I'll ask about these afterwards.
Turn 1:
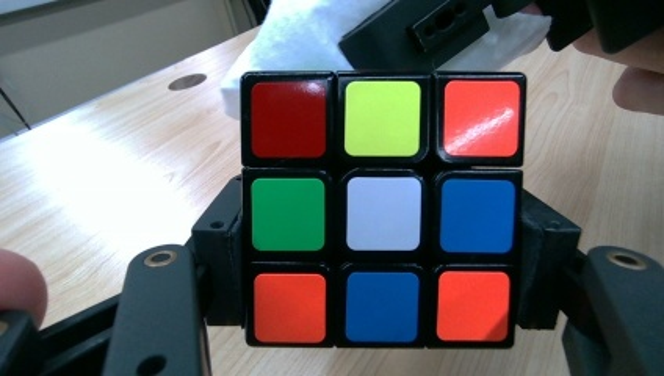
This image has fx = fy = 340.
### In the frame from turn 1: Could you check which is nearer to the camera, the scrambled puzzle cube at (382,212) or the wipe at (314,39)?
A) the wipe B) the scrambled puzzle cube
B)

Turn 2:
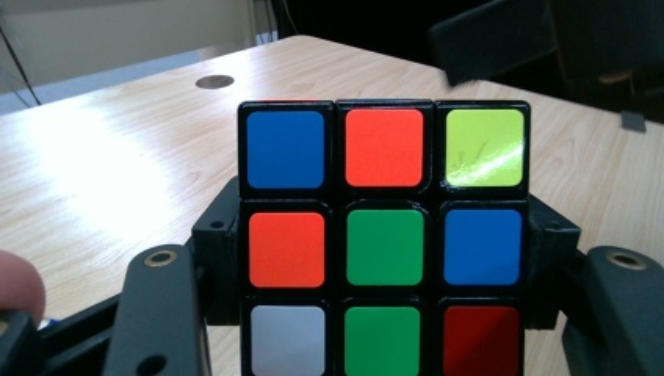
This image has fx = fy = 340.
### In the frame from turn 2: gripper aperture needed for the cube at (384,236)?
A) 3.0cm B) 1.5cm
B)

